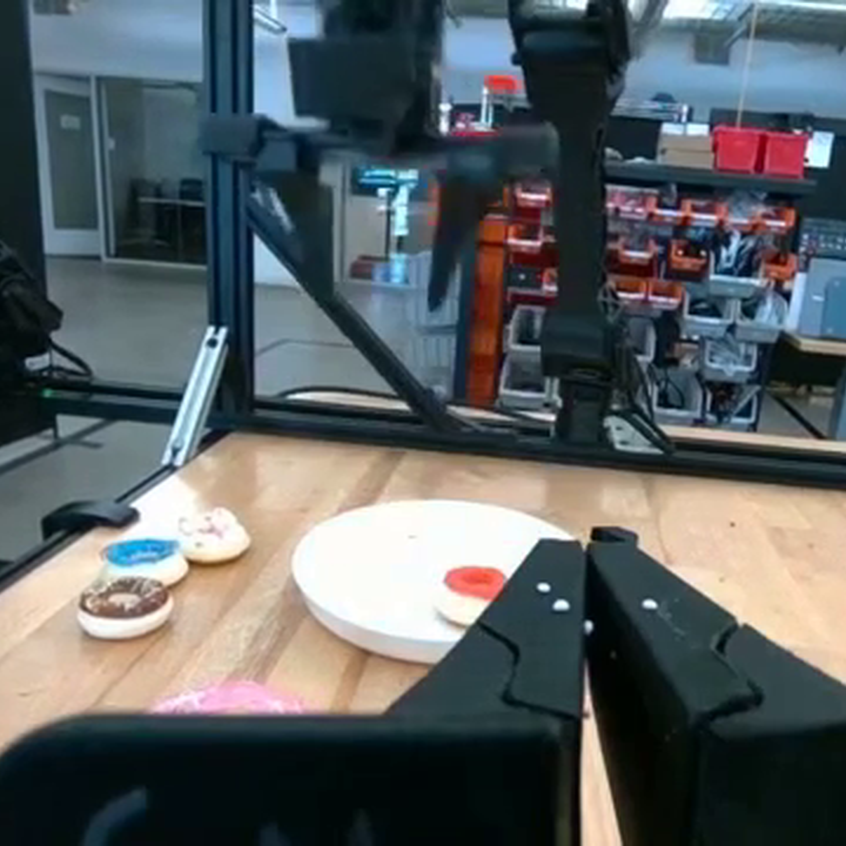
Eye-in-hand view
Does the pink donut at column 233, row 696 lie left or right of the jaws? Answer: left
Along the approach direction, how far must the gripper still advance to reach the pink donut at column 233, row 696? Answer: 179 millimeters from the fingertips.
